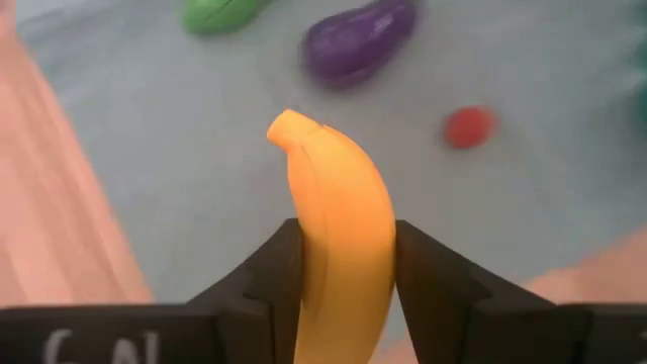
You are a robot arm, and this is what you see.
(1) If the red berry were pulled directly toward the banana, would it move to the left or right in the image?
Solution: left
(2) Would an on-camera flash light the banana less strongly than the red berry?
Solution: no
(3) A crop window is centered on the red berry. To re-center it on the banana, which way should it slide, right or left?
Solution: left
(4) With fake shallow focus locked on the nearest part of the scene, which of the banana or the red berry would look softer?
Solution: the red berry
